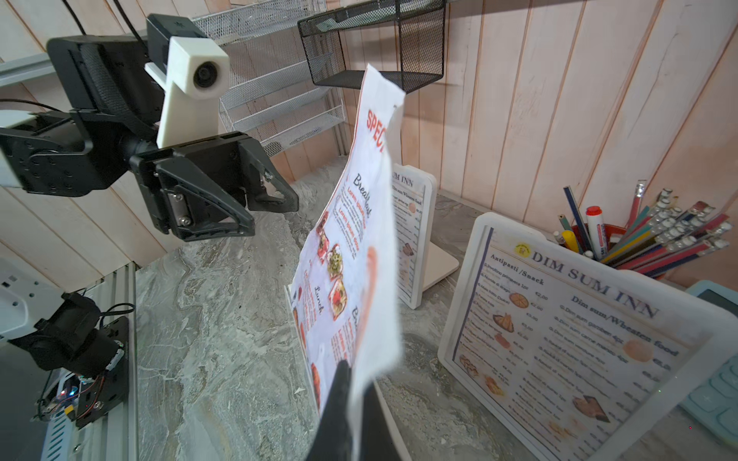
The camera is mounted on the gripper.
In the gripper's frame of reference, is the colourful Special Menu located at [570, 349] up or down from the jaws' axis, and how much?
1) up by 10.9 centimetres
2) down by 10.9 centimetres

2

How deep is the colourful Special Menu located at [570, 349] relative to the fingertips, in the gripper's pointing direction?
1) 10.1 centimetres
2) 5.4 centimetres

1

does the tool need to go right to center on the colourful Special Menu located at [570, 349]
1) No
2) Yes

2

